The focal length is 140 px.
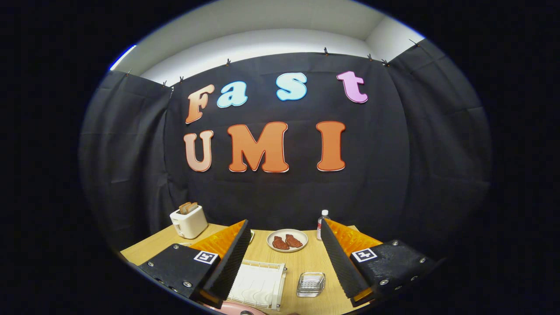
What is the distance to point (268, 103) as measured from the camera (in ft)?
2.371

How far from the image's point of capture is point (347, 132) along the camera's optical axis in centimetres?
67.2

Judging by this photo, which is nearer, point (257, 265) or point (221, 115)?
point (257, 265)

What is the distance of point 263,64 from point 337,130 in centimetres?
68.9

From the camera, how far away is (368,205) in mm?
672

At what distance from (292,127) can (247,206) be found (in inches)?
21.94

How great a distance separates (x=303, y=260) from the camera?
0.418m

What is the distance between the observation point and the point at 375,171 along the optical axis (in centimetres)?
65.8

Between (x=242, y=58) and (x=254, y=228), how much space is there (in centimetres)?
133.2

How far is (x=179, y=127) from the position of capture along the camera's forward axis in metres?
0.828

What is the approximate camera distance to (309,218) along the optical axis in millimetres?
723

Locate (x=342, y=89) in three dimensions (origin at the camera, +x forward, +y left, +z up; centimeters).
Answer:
(65.9, -32.7, 47.3)

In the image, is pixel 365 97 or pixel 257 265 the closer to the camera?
pixel 257 265

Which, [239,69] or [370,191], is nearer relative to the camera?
[370,191]

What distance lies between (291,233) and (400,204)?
2.268ft

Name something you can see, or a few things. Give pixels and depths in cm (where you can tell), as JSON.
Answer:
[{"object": "toaster", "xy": [189, 221], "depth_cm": 51.7}, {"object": "white dish rack", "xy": [257, 285]}, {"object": "bottle", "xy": [320, 234]}, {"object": "counter", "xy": [297, 262], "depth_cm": 40.5}, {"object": "small clear basket", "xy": [310, 285]}]

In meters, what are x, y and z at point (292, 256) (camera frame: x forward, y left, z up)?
(0.447, -0.032, -0.419)

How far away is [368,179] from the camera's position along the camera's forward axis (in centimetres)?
66.7
